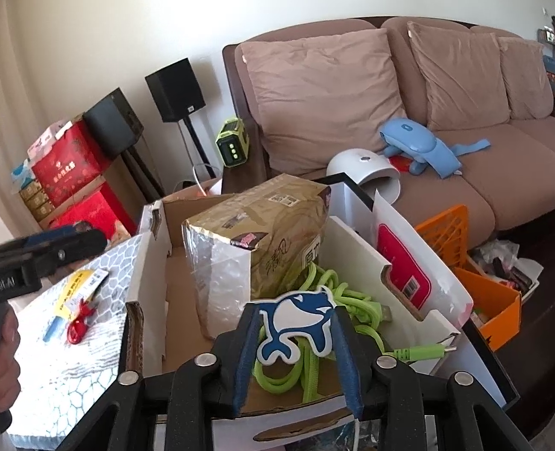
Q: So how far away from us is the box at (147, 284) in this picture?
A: 16.5 cm
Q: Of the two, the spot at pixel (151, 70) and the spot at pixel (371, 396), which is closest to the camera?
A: the spot at pixel (371, 396)
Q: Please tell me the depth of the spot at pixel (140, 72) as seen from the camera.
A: 88.3 cm
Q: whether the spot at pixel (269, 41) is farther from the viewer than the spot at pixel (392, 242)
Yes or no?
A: yes
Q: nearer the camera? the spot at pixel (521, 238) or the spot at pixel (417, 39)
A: the spot at pixel (521, 238)
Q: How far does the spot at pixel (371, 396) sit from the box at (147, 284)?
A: 15.8 cm
